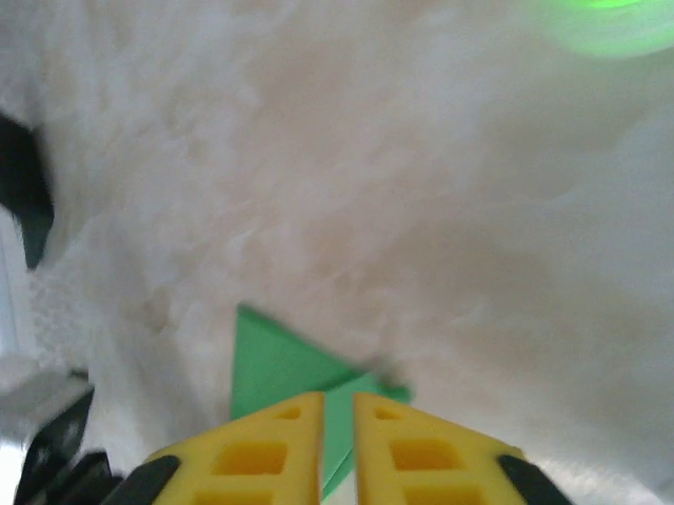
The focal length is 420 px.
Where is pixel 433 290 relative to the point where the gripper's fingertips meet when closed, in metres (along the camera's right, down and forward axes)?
(0.027, -0.026, 0.025)

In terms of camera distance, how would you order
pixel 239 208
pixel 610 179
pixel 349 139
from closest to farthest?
pixel 610 179 → pixel 349 139 → pixel 239 208

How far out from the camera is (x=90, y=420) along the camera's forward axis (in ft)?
1.238

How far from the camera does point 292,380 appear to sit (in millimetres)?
164

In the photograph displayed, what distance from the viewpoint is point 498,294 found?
0.346 ft

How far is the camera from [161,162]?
0.742ft

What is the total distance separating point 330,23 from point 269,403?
0.149 metres

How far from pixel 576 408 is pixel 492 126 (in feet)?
0.231

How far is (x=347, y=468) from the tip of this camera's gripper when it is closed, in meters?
0.069

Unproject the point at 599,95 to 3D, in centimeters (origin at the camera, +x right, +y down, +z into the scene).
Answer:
(5.5, -3.4, 8.6)

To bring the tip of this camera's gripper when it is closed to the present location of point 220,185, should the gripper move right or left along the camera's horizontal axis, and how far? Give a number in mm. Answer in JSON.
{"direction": "left", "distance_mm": 53}

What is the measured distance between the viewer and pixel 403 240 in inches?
4.87

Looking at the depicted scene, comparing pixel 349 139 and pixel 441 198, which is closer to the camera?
pixel 441 198

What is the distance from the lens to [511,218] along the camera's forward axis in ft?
0.333

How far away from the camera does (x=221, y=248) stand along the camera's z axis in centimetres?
19.2

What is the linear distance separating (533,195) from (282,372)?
11.6 centimetres

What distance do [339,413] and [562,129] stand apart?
112mm

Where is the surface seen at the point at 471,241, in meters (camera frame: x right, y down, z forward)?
(0.035, -0.004, 0.109)

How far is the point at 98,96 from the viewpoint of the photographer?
0.281 m

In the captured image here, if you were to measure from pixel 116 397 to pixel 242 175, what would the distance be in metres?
0.243

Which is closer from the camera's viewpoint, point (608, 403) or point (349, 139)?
point (608, 403)

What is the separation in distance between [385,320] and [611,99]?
0.267 feet

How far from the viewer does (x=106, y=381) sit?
33.2cm

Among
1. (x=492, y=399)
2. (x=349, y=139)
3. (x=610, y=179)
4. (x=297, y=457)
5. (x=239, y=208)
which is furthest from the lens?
(x=239, y=208)

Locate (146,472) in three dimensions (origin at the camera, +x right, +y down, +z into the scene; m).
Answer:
(-0.028, 0.032, 0.060)

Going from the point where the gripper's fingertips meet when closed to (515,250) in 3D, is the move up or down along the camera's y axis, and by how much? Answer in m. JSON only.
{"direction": "up", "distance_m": 0.037}

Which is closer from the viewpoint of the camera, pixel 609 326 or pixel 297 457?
pixel 297 457
